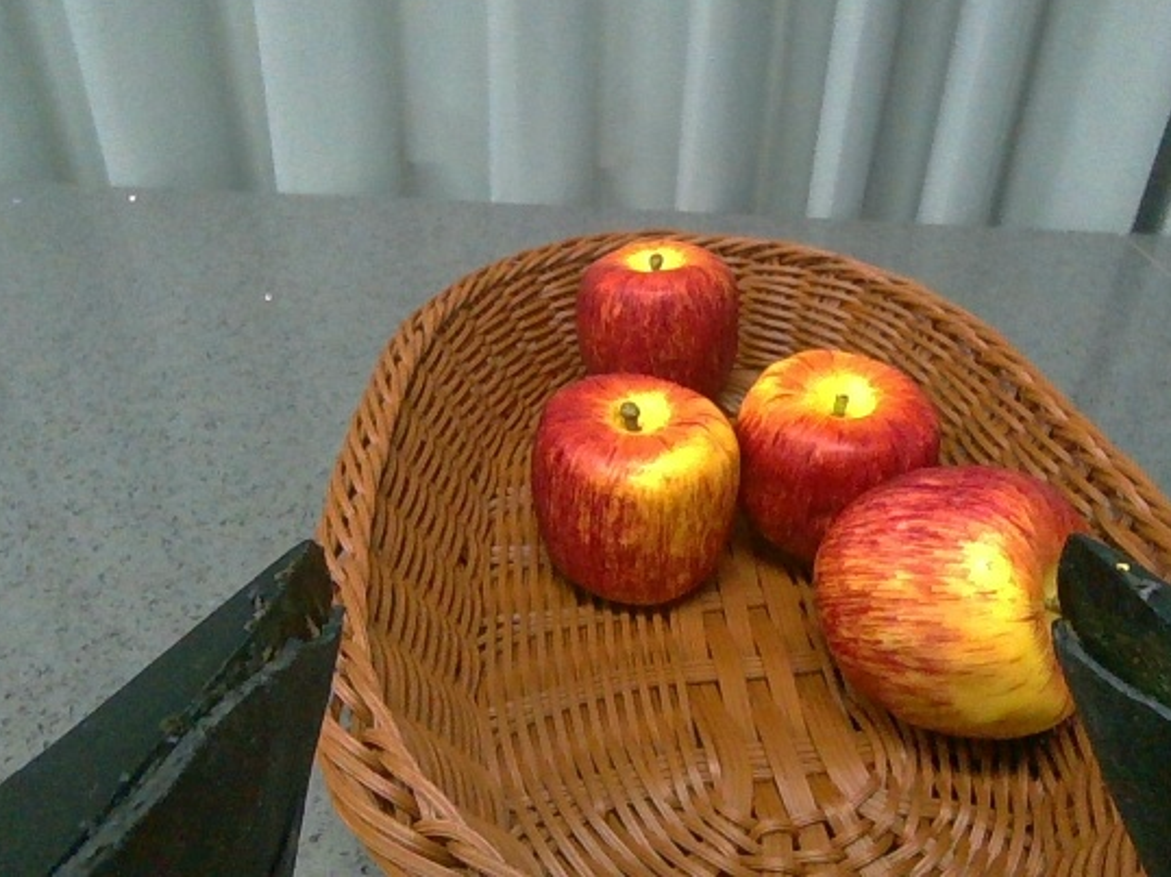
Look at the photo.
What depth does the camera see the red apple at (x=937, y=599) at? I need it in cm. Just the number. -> 21.4
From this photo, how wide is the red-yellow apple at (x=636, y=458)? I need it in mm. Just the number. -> 65
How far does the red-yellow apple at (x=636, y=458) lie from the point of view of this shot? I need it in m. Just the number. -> 0.262
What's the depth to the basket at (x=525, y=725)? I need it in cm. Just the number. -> 24.7
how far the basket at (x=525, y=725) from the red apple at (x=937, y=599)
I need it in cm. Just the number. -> 11.9
